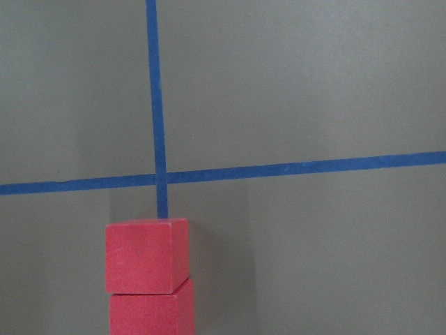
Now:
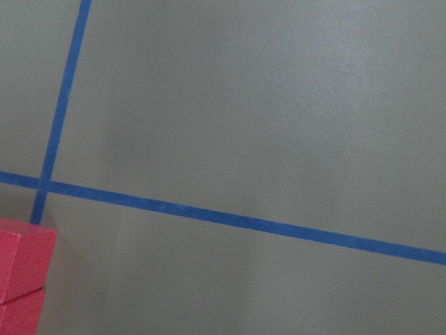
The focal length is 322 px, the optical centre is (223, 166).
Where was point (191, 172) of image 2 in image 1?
[306, 127]
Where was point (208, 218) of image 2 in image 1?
[336, 168]
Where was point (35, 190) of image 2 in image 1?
[155, 186]
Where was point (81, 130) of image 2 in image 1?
[183, 117]
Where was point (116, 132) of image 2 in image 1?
[217, 109]
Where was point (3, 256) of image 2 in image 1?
[160, 247]
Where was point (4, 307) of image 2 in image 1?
[175, 296]
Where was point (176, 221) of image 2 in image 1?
[304, 179]
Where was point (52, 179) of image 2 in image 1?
[168, 170]
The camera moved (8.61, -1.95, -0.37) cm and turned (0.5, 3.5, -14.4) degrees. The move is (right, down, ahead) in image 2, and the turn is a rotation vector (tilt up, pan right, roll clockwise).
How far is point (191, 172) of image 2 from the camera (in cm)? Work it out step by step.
In image 1: (306, 127)
Lens distortion: small
With the camera's turn undone = (306, 127) rotated by (-0.5, -3.5, 14.4) degrees = (292, 149)
Parallax in x = 292 - 191 = 101 px
Pixels from centre = 292 - 223 = 69 px
Depth = (focal length * move right - pixels from centre * move ahead) / parallax = (322 * 8.61 - 69 * (-0.37)) / 101 = (2772.42 - (-25.53)) / 101 = 2797.95 / 101 = 27.7 cm
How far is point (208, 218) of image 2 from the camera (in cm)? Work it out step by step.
In image 1: (336, 168)
Lens distortion: small
With the camera's turn undone = (336, 168) rotated by (-0.5, -3.5, 14.4) degrees = (310, 196)
Parallax in x = 310 - 208 = 102 px
Pixels from centre = 310 - 223 = 87 px
Depth = (focal length * move right - pixels from centre * move ahead) / parallax = (322 * 8.61 - 87 * (-0.37)) / 102 = (2772.42 - (-32.19)) / 102 = 2804.61 / 102 = 27.5 cm
